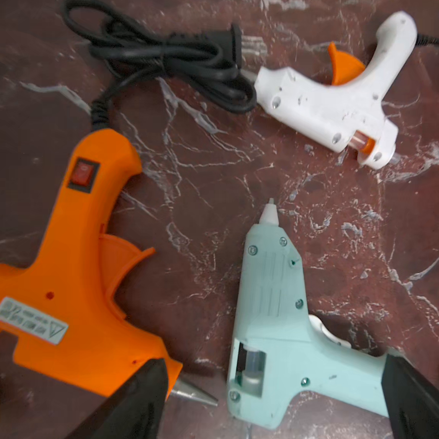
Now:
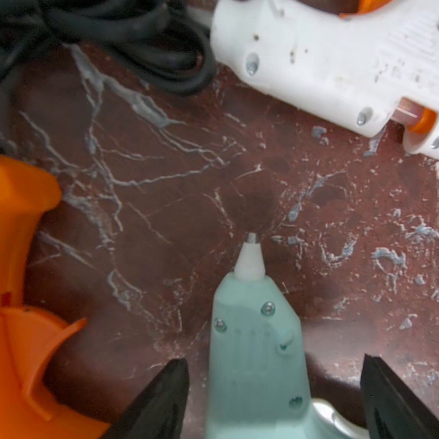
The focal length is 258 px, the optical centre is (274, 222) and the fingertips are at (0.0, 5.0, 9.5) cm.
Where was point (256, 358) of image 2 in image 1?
[276, 271]
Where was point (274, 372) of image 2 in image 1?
[287, 280]
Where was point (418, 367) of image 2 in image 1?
[373, 307]
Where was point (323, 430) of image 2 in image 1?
[315, 330]
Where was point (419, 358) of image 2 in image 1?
[373, 300]
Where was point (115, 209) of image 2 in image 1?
[176, 181]
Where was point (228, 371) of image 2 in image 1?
[258, 280]
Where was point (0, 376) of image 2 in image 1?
[95, 280]
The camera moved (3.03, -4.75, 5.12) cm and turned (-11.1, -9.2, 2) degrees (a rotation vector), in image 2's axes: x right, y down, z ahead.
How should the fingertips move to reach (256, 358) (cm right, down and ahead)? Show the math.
Match in image 1: (276, 271)
Lens distortion: small
With the camera's turn undone = (276, 271) rotated by (11.1, 9.2, -2) degrees = (318, 220)
Shift in y = 220 - 358 = -138 px
Pixels from centre = 220 - 222 = -2 px
Depth = (focal length * move down - pixels from centre * move ahead) / shift = (258 * (-4.75) - (-2) * 5.12) / (-138) = (-1225.5 - (-10.24)) / (-138) = -1215.26 / (-138) = 8.8 cm
Right of the camera ≈ -0.6 cm
Down from the camera ≈ 4.4 cm
Offset = (right, down, depth) - fingertips = (-0.6, 4.4, 8.8) - (0.0, 5.0, 9.5) = (-0.6, -0.6, -0.7) cm
Would closing now pinch that exact spot? yes
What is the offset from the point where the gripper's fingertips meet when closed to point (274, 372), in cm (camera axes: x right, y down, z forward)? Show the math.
Match in image 1: (287, 280)
Lens distortion: small
With the camera's turn undone = (287, 280) rotated by (11.1, 9.2, -2) degrees = (330, 228)
Shift in y = 228 - 372 = -144 px
Pixels from centre = 228 - 222 = 6 px
Depth = (focal length * move down - pixels from centre * move ahead) / shift = (258 * (-4.75) - 6 * 5.12) / (-144) = (-1225.5 - 30.72) / (-144) = -1256.22 / (-144) = 8.7 cm
Right of the camera ≈ 0.0 cm
Down from the camera ≈ 4.8 cm
Offset = (right, down, depth) - fingertips = (0.0, 4.8, 8.7) - (0.0, 5.0, 9.5) = (0.0, -0.2, -0.8) cm
Would closing now pinch that exact spot? yes
